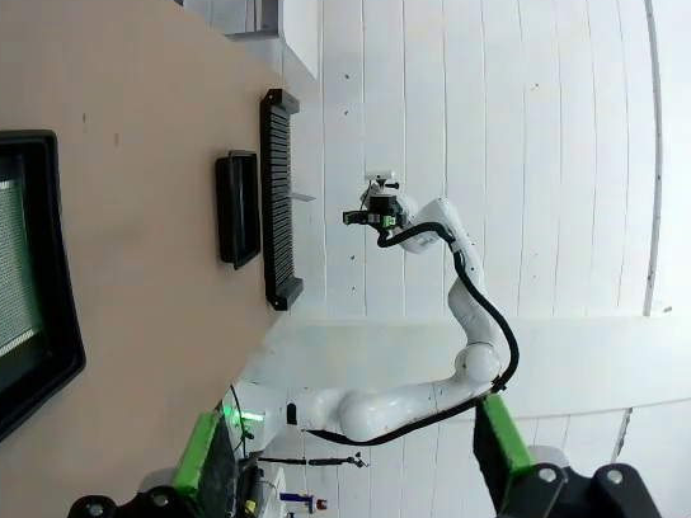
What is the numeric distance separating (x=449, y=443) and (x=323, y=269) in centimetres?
115.0

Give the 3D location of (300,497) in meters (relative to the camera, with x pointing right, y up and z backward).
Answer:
(-0.143, -0.717, -1.259)

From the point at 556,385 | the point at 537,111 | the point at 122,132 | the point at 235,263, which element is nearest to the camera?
the point at 122,132

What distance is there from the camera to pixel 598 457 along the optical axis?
2188 mm

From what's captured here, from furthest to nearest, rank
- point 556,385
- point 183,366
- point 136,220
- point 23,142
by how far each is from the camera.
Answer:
point 556,385 > point 183,366 > point 136,220 > point 23,142

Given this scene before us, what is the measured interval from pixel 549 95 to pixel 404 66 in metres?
0.679

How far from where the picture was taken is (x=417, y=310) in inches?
84.91

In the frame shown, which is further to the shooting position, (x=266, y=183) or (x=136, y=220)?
(x=266, y=183)

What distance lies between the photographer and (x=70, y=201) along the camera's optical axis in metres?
0.345

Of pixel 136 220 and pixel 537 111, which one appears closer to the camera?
pixel 136 220

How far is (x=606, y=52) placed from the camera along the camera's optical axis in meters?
1.807

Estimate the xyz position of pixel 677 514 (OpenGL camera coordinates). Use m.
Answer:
(2.307, -1.784, -2.233)

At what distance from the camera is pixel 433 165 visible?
201.3 centimetres

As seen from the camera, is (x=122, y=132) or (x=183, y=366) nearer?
(x=122, y=132)

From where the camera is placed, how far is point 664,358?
6.670ft

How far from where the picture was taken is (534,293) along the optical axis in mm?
2055

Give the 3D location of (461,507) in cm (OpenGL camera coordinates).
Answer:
(67.2, -145.8, -236.9)

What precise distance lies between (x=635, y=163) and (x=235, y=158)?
6.492 feet

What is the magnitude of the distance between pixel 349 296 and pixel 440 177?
70.1 centimetres

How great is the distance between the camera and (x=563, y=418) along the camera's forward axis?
7.095 feet

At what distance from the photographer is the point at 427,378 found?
2.215 metres

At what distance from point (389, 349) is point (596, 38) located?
184.9cm

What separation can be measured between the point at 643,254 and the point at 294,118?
71.80 inches
